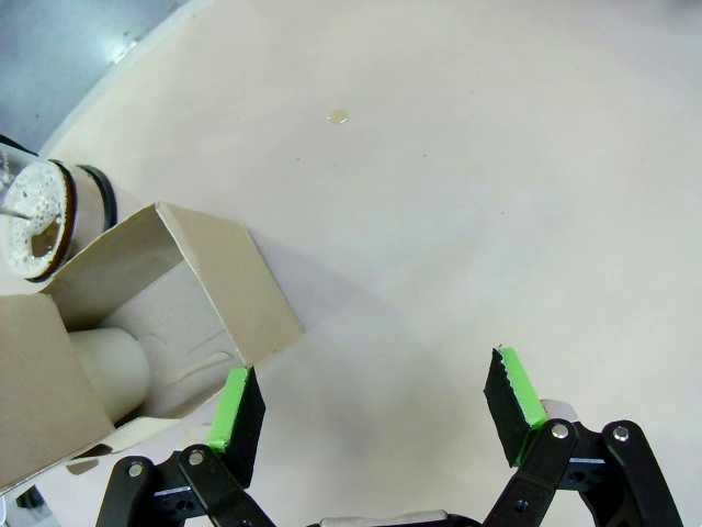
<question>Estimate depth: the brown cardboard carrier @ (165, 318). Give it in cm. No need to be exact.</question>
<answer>Approx. 26cm</answer>
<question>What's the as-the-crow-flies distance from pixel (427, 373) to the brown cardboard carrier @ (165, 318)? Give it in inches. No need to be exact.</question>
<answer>Approx. 7in</answer>
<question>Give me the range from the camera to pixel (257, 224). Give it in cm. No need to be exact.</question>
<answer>Approx. 25cm</answer>
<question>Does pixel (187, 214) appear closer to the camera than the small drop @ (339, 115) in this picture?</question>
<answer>Yep</answer>
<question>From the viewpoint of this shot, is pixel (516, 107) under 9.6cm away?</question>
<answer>Nope</answer>
